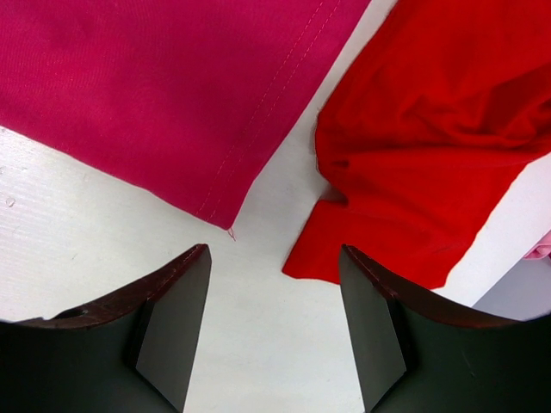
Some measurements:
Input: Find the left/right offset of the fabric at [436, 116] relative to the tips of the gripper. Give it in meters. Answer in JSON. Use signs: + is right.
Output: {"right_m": 0.094}
